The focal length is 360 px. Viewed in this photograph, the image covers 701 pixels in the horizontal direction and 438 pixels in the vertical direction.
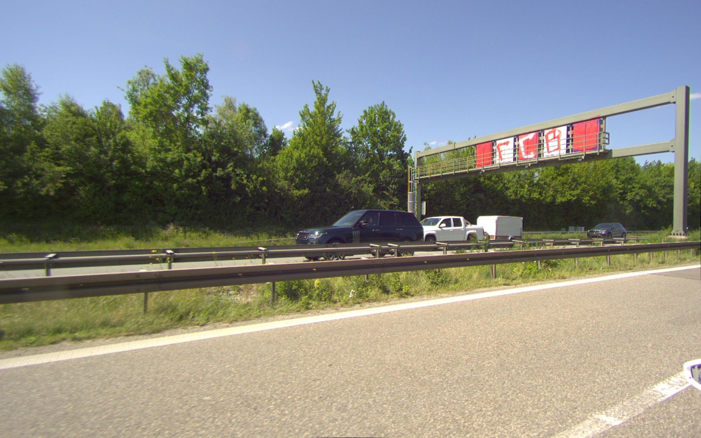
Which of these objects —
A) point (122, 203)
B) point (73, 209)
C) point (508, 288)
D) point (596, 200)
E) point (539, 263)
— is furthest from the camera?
point (596, 200)

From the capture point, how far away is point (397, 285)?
741 cm

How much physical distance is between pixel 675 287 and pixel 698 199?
9194 cm

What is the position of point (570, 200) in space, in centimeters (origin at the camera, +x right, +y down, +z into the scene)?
(3046, -286, 5030)

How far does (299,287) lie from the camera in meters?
7.01

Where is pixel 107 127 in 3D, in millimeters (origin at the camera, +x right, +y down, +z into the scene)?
(-17638, -6486, 25822)

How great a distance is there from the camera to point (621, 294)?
716cm

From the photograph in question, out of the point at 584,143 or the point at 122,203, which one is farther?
the point at 122,203

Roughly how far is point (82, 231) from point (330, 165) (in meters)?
20.6

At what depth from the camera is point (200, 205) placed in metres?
28.1

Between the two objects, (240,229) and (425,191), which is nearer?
(240,229)

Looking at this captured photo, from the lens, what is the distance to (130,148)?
27013 mm

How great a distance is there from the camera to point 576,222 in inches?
2000

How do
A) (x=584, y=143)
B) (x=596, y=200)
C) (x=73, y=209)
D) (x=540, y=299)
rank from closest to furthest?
(x=540, y=299) < (x=584, y=143) < (x=73, y=209) < (x=596, y=200)

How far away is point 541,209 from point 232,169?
131 ft

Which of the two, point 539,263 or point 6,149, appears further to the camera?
point 6,149

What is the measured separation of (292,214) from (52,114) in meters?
17.3

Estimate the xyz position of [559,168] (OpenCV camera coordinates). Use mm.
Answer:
(30193, -7497, 52547)

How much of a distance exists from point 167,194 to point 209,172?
12.4ft

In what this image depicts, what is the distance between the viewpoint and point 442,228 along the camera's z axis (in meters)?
14.3

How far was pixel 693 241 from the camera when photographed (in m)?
15.8

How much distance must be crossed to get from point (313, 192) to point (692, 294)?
2807cm

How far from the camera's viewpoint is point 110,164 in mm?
25774
